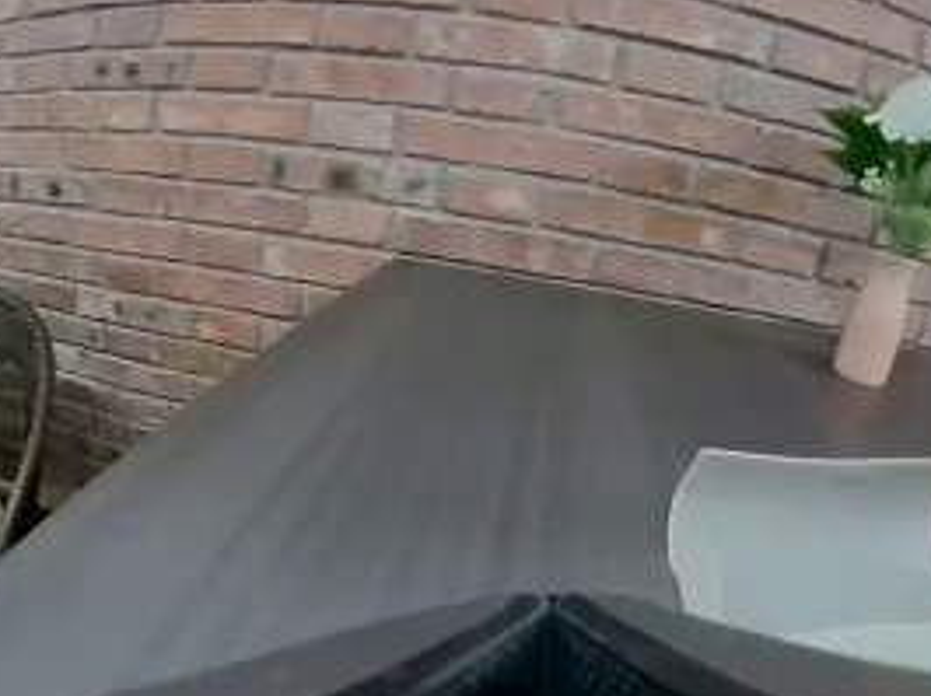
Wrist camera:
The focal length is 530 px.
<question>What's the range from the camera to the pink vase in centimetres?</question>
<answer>47.3</answer>
